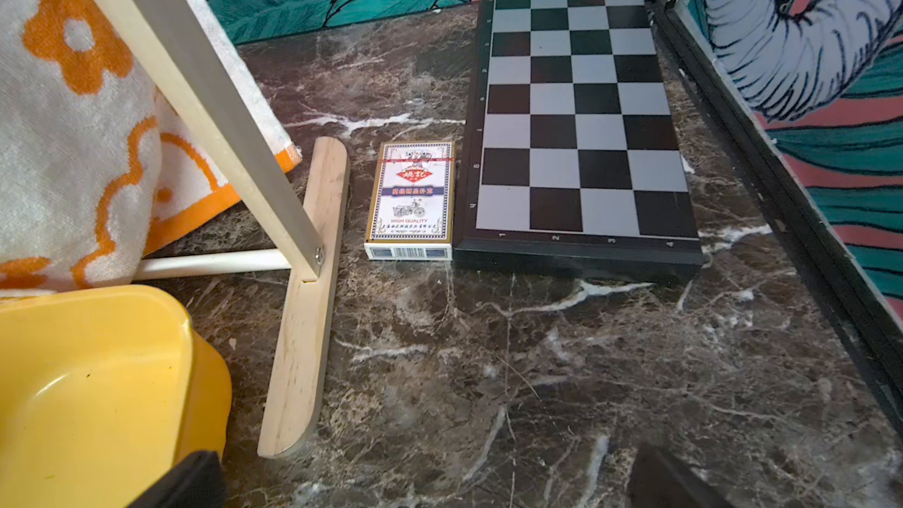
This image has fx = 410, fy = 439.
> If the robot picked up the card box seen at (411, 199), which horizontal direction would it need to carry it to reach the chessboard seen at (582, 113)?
right
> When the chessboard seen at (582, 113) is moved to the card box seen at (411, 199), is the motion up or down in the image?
down
